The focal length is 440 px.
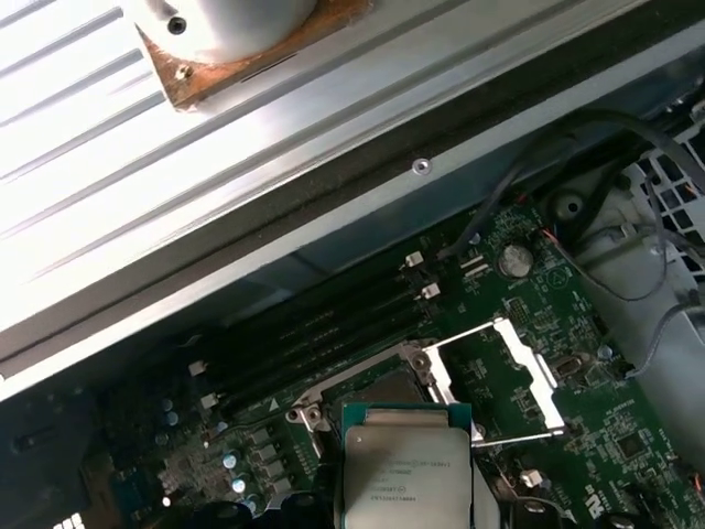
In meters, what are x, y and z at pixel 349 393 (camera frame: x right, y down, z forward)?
(-0.002, 0.071, 0.254)

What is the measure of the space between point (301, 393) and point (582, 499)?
0.560 ft

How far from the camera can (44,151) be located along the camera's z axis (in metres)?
0.28

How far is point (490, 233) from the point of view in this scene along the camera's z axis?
0.846 feet

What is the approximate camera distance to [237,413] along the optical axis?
0.26m

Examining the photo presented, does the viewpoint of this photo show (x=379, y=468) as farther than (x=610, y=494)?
No

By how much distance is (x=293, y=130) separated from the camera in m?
0.27

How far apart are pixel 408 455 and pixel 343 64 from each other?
23.5cm

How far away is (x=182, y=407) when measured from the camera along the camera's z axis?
263mm

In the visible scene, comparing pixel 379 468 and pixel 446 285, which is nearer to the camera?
pixel 379 468

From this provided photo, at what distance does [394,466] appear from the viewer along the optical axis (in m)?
0.14

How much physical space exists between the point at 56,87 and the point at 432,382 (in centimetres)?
30.2

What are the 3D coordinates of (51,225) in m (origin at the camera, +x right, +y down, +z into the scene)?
(-0.194, -0.029, 0.277)

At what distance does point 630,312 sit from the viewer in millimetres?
253

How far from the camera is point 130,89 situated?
0.28 m

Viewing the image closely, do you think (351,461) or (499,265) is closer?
(351,461)

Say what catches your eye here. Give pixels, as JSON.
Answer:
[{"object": "socket", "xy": [380, 395]}]

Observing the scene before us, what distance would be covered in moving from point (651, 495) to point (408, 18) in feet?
1.04
